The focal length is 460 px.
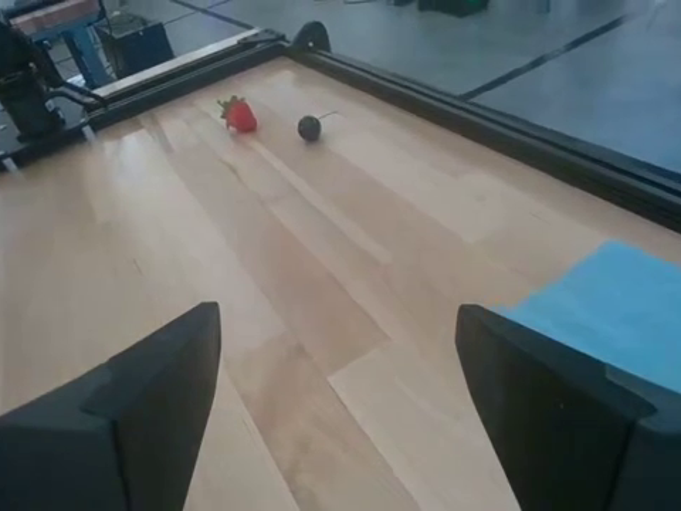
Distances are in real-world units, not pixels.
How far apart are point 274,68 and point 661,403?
2.239 ft

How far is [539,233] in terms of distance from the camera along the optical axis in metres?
0.327

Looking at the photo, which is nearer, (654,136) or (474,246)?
(474,246)

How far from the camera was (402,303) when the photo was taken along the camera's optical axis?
29.8 centimetres

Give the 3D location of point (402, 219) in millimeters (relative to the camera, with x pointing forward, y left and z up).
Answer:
(362, -47, 28)

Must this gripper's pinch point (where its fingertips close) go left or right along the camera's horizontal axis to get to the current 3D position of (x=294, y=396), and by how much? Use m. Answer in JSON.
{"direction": "left", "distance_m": 0.027}

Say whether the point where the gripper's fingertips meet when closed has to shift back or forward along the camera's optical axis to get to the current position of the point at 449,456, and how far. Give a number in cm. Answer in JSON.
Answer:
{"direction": "forward", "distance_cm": 11.3}

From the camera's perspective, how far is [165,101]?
0.642m

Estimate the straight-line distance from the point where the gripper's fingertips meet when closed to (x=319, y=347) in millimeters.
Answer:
175

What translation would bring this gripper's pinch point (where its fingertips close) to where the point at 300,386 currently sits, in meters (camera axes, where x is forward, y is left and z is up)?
(0.152, 0.024, -0.056)

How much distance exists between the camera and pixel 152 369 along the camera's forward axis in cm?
7.1

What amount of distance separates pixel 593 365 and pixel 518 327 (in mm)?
19

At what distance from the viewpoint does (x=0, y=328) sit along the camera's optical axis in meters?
0.333

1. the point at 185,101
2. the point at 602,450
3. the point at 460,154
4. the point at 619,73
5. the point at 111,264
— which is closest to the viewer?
the point at 602,450

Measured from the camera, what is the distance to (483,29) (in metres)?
2.999

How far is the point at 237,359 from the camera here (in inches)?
11.11

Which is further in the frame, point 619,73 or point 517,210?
point 619,73

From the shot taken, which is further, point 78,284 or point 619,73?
point 619,73

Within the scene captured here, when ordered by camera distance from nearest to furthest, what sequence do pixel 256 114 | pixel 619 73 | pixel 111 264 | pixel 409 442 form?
pixel 409 442 → pixel 111 264 → pixel 256 114 → pixel 619 73

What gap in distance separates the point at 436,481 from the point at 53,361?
0.258 meters

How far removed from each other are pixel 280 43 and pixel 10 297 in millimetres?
523

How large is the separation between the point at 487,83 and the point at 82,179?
234.3 centimetres

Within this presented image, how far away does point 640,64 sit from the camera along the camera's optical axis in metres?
2.318

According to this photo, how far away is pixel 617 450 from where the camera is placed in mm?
63

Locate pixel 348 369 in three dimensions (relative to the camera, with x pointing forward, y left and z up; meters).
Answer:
(0.266, -0.004, -0.065)

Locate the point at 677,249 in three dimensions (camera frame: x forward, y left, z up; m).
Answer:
(0.301, -0.206, 0.004)

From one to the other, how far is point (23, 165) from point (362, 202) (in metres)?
0.466
